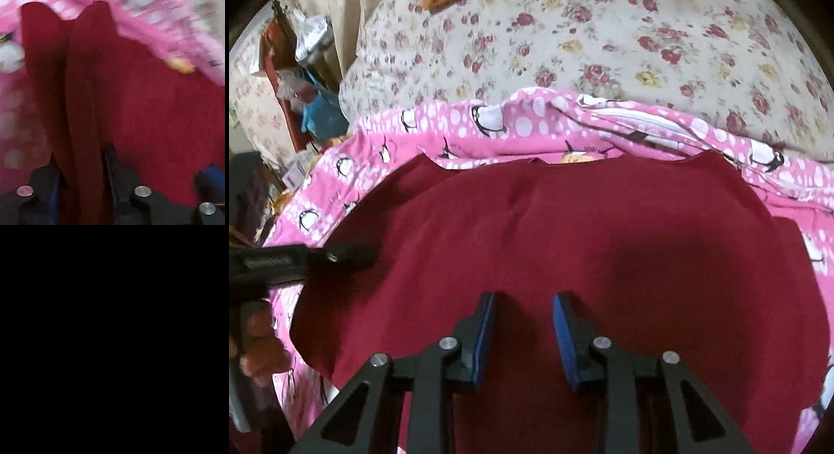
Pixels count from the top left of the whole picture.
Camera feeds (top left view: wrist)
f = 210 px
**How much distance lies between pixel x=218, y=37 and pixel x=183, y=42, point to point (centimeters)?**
7

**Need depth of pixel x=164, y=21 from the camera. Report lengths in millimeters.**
261

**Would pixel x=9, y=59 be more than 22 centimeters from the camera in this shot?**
no

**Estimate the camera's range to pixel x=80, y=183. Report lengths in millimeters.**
89

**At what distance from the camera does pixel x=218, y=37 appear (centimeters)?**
29

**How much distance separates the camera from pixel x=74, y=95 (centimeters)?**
10

